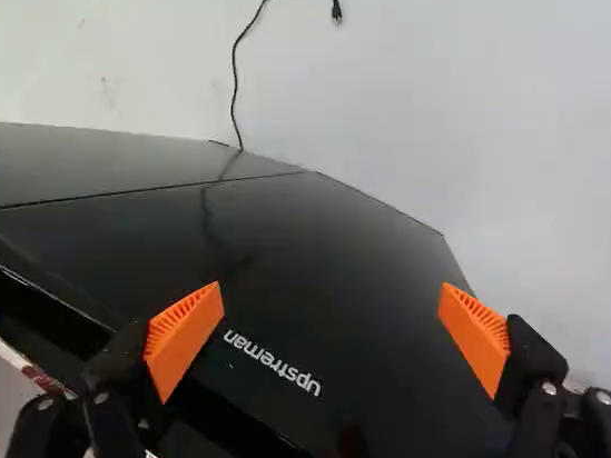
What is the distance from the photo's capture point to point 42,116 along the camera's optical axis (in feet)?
4.388

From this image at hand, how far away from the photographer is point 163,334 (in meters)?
0.131

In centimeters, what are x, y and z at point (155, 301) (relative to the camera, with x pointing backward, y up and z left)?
(-18.7, -4.8, 9.8)

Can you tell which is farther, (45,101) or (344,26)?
(45,101)

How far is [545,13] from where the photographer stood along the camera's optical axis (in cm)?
59.4

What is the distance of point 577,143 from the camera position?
0.620m

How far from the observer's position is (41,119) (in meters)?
1.348

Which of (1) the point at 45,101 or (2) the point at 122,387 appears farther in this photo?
(1) the point at 45,101

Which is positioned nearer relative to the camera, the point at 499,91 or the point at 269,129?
the point at 499,91

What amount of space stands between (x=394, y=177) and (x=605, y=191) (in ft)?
1.845

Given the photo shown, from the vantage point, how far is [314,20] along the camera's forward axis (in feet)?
2.669

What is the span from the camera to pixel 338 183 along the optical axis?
0.835 metres

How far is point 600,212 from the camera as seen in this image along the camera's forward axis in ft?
2.058

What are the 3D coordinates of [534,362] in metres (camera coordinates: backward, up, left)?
(-0.104, -0.058, -0.099)

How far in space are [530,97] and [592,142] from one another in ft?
0.660

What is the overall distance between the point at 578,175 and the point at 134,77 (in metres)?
1.532

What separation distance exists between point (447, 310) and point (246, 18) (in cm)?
107.4
